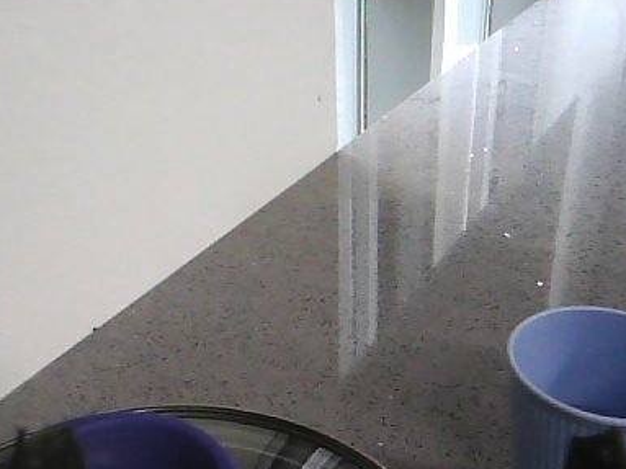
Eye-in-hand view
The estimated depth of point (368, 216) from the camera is 67.4cm.
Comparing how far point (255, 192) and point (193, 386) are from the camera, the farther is point (255, 192).
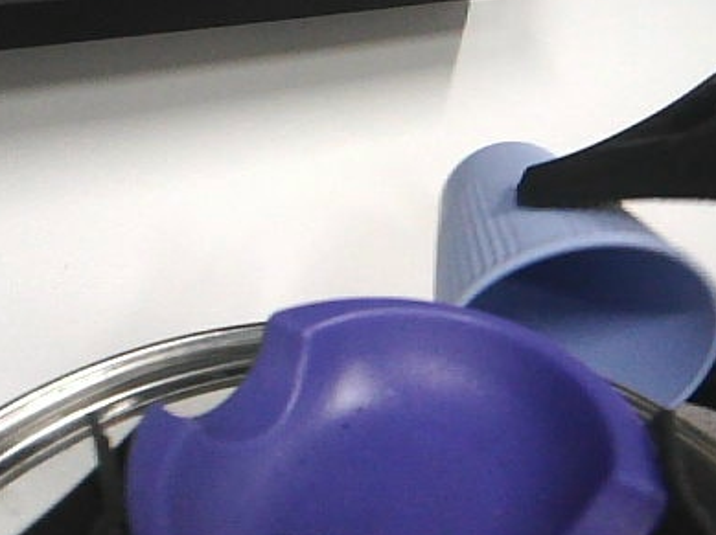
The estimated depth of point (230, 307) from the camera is 50.3cm.
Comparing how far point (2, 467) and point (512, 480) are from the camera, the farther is point (2, 467).
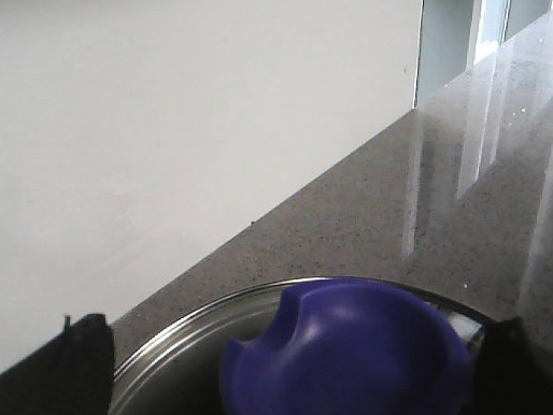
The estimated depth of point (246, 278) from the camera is 45.0cm.
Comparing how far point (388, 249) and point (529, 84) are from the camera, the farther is point (529, 84).
